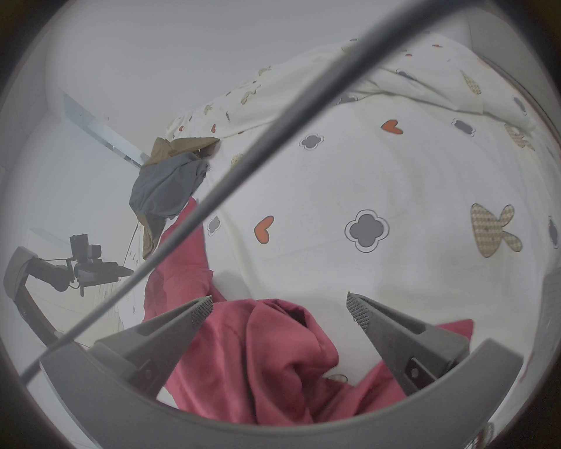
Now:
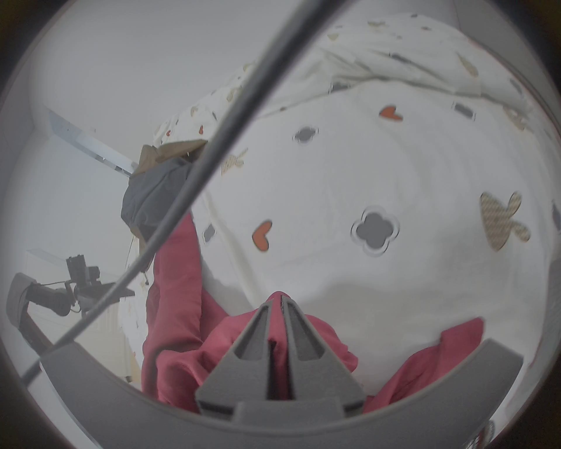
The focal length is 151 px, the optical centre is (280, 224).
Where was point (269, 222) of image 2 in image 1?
[271, 217]
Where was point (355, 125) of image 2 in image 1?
[357, 136]
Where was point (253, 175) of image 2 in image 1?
[260, 174]
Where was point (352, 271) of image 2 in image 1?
[343, 266]
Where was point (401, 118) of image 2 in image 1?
[401, 132]
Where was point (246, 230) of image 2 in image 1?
[249, 224]
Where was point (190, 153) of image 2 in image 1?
[202, 149]
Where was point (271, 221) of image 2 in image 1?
[273, 217]
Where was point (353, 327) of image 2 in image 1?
[341, 318]
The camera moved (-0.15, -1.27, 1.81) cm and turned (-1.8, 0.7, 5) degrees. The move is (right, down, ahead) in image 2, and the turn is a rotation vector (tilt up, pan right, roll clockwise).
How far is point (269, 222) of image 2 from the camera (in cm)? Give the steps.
In image 1: (271, 217)
Lens distortion: small
Corrected for the turn = (271, 217) rotated by (1.8, -0.7, -5) degrees = (268, 213)
Shift in y = 213 - 222 = -9 px, too small to triangulate
Depth: about 21.3 cm
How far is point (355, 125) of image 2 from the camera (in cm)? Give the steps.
In image 1: (357, 136)
Lens distortion: too large to triangulate
Depth: about 19.3 cm
